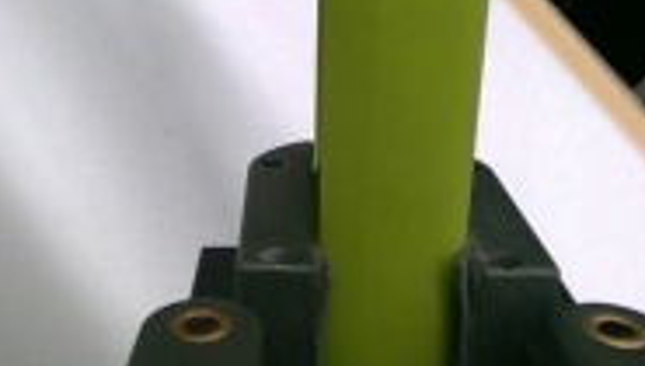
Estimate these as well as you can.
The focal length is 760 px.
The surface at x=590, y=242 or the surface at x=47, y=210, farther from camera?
Out of the surface at x=590, y=242 and the surface at x=47, y=210, the one further from the camera is the surface at x=590, y=242.
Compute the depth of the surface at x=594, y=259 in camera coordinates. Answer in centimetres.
The picture puts the surface at x=594, y=259 at a depth of 30.7 centimeters.
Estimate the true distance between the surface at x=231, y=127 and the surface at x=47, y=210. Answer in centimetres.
distance from the surface at x=231, y=127 to the surface at x=47, y=210 is roughly 6.9 centimeters
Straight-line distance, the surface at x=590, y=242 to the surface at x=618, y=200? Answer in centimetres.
Measured in 3D, the distance from the surface at x=590, y=242 to the surface at x=618, y=200 is 4.3 centimeters.
